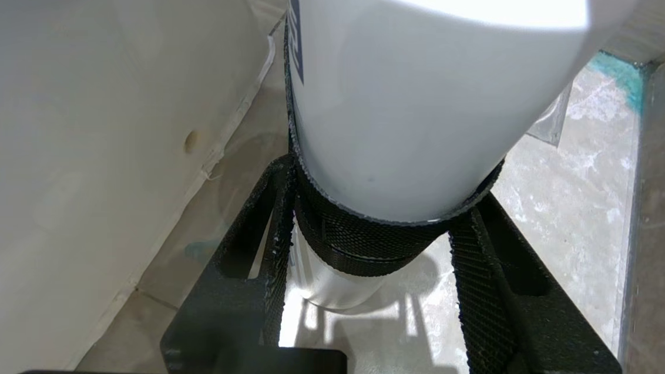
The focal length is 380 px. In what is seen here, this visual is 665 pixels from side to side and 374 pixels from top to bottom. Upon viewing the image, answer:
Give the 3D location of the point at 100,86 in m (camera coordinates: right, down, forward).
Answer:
(-0.106, -0.046, 0.173)

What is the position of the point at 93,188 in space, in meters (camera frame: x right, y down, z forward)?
(-0.120, 0.001, 0.188)

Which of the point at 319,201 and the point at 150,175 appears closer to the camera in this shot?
the point at 319,201

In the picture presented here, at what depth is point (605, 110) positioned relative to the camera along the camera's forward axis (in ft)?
1.102

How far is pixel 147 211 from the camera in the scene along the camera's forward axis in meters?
0.234

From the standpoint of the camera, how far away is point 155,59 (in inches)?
7.85

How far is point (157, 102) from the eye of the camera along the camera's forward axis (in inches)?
8.34

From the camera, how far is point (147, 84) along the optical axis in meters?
0.200

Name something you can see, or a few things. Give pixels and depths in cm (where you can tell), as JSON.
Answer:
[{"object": "dark blue label strip", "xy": [295, 33]}, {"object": "teal stain", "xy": [623, 77], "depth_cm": 35.1}, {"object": "white bottle", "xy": [415, 97]}]

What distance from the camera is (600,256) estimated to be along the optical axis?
10.83 inches

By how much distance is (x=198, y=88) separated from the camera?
0.244m

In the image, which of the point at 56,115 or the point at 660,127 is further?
the point at 660,127

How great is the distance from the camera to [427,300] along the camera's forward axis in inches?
10.21

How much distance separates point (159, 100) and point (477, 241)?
0.623ft

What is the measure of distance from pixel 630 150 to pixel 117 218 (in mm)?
397

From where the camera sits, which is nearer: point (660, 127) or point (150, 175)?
point (150, 175)

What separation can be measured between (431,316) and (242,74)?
0.227 meters

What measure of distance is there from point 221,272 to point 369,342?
18.9 centimetres
